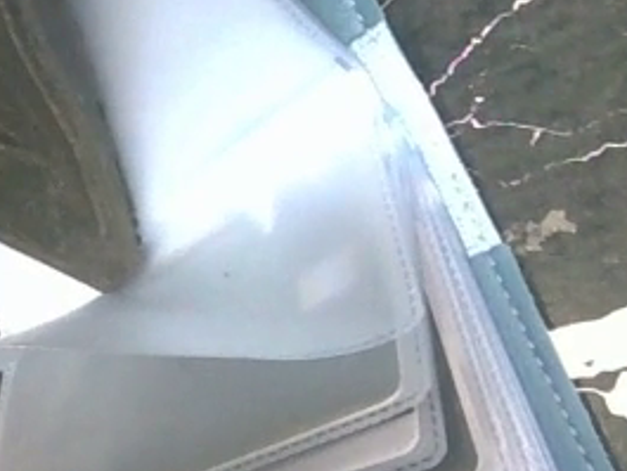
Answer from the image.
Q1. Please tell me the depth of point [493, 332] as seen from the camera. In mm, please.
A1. 174

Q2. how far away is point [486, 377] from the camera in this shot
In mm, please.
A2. 169

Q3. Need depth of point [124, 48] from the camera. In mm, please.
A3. 169

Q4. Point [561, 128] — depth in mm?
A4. 179

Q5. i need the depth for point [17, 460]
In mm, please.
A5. 193

